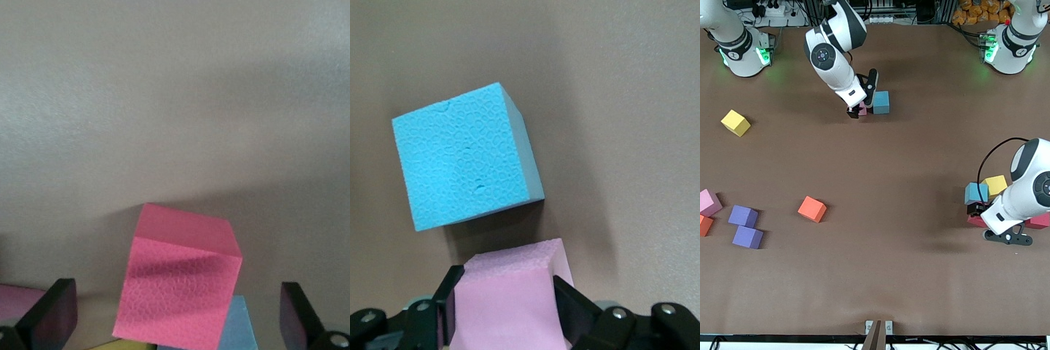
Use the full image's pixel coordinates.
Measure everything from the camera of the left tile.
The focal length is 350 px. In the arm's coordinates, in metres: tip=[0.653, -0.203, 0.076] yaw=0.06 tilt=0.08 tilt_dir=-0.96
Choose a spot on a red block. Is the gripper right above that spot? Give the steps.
Red block: at (180, 289)
Where the gripper would land: (179, 278)
Offset right in the image ≈ 0.001 m
Offset up in the image ≈ -0.007 m
Image right, in the arm's axes = (cos(yaw), sin(yaw)) = (cos(0.06), sin(0.06)) = (0.998, 0.060)
Image up, in the arm's axes = (-sin(yaw), cos(yaw)) = (-0.060, 0.998)
Move = offset right * image right + offset up * image up = 0.001 * (0.998, 0.060) + (-0.007) * (-0.060, 0.998) = (0.001, -0.007) m
Goal = tip + move = (0.653, -0.203) + (0.001, -0.007) = (0.654, -0.210) m
Distance to move = sqrt(0.001^2 + (-0.007)^2) = 0.007 m
Lined up (within 0.02 m)? 0.007 < 0.02, so yes
